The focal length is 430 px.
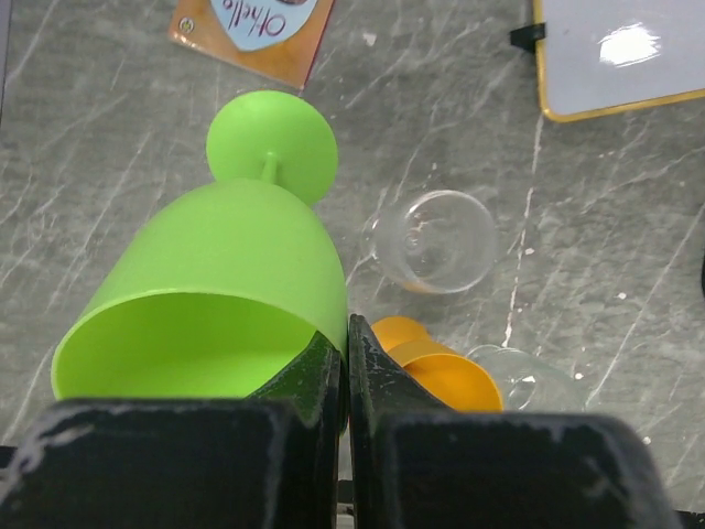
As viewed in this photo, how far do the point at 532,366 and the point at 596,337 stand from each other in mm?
74

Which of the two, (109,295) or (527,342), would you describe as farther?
(527,342)

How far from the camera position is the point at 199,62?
1.302 ft

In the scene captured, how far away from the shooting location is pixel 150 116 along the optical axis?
397mm

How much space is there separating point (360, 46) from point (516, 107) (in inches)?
6.39

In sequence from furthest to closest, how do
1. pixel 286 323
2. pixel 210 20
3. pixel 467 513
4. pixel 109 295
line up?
1. pixel 210 20
2. pixel 286 323
3. pixel 109 295
4. pixel 467 513

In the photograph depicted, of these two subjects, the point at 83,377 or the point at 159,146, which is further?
the point at 159,146

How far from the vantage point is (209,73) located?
0.398 m

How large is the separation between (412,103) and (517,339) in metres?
0.257

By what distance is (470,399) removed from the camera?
0.969ft

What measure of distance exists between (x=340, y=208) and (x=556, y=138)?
0.227m

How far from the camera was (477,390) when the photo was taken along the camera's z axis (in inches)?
11.24

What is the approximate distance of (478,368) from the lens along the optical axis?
26.6cm

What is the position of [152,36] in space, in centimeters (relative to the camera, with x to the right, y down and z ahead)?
(-18.3, -21.2, 39.2)

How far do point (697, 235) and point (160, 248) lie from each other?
20.88 inches

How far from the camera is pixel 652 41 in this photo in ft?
1.162

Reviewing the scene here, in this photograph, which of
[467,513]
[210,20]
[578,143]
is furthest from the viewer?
[578,143]

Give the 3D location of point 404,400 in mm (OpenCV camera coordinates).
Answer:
(10, 24, 77)

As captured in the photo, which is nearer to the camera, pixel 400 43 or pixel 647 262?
pixel 400 43

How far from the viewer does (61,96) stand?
0.390m

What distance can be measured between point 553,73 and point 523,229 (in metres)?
0.146

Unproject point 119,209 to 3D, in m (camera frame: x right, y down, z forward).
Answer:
(-0.216, -0.054, 0.400)

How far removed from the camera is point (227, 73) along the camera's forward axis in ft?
1.310
